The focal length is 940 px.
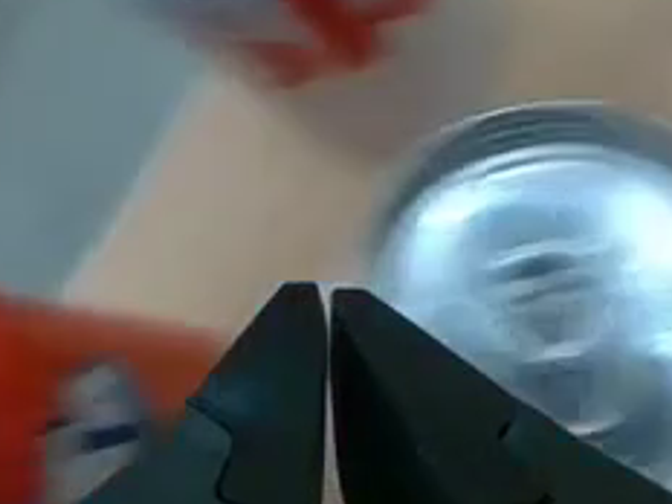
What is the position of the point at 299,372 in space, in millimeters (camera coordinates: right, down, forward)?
(-3, 10, 82)

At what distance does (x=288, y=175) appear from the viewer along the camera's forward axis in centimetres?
26.9

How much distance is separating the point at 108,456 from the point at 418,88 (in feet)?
0.34

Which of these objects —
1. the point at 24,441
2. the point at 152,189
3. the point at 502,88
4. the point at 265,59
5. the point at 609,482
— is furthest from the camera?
the point at 152,189

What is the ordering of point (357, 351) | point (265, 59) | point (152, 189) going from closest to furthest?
point (357, 351) → point (265, 59) → point (152, 189)

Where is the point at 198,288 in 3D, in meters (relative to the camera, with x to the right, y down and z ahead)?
(-0.041, 0.010, 0.273)

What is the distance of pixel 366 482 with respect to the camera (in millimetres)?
89

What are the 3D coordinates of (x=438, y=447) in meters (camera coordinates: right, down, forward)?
(0.007, 0.014, 0.071)

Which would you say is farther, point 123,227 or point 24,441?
point 123,227

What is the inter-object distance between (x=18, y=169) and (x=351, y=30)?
1424mm

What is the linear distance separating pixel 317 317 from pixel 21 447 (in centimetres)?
8.4

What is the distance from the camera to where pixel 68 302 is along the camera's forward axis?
28.8cm

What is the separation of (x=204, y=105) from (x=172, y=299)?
0.194 feet

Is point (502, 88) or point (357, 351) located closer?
point (357, 351)

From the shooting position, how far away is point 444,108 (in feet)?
0.77

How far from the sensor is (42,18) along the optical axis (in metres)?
1.52

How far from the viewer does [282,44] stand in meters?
0.17

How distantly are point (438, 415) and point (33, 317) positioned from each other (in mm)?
124

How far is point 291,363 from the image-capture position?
8.4 cm

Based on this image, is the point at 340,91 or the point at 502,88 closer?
the point at 340,91

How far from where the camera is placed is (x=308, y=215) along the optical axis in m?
0.27

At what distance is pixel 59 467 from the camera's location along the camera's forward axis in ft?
0.53

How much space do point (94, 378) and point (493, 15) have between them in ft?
0.48
